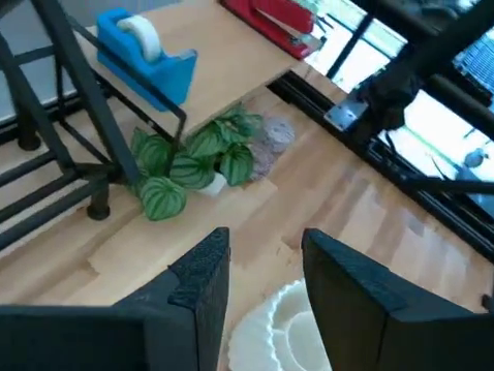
Looking through the camera, the blue tape dispenser at (127, 34) is about 341 mm away.
The gripper is lined up with the blue tape dispenser at (127, 34) once it moves 114 mm left and 87 mm up.
